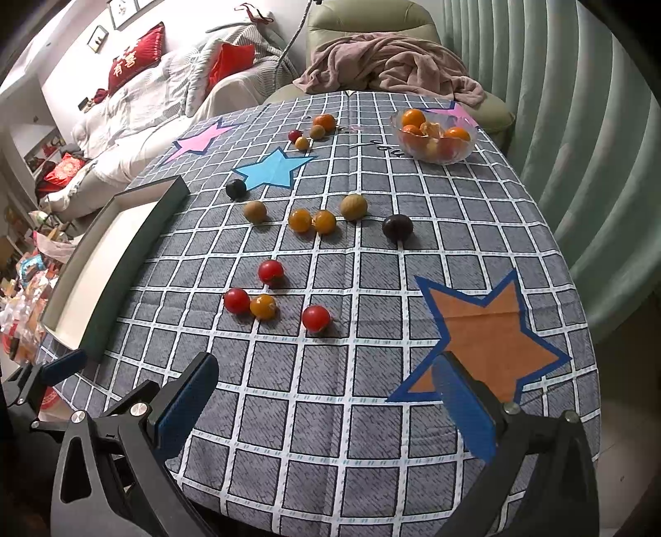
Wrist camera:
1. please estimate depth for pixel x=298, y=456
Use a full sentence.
Relative to the camera, pixel x=298, y=456 sits at a depth of 138 millimetres.
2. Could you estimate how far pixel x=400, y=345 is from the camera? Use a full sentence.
The range from the camera to pixel x=400, y=345 is 173 millimetres.
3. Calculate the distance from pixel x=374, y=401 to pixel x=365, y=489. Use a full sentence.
The segment joining pixel x=374, y=401 and pixel x=365, y=489 has a length of 62 millimetres.
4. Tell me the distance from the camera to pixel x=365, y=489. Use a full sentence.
In this image, the depth of pixel x=365, y=489 is roughly 119 millimetres.
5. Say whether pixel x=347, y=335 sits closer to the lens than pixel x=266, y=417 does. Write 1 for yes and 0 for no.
0
